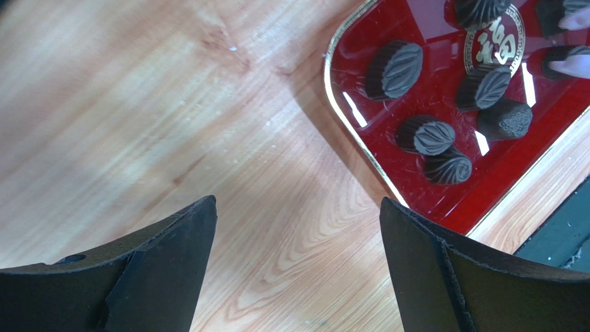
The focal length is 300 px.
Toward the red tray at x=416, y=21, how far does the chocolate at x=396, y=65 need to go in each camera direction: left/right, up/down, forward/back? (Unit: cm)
1.6 to the right, 3.0 up, 1.4 forward
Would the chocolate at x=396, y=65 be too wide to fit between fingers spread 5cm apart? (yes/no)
No.
